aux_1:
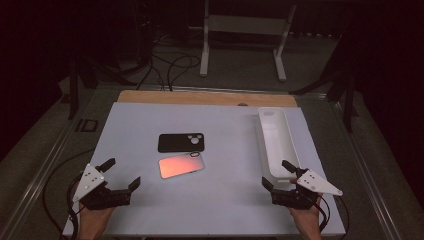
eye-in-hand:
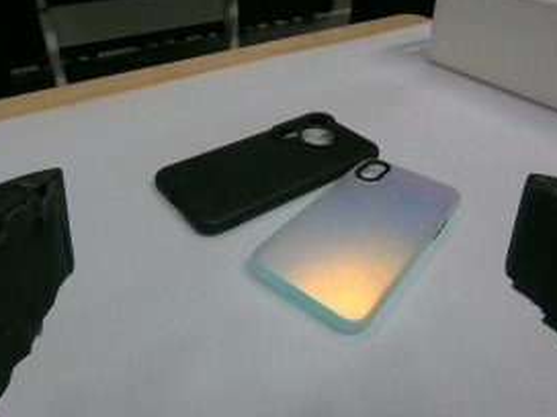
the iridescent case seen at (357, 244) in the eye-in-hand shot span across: 7.2 centimetres
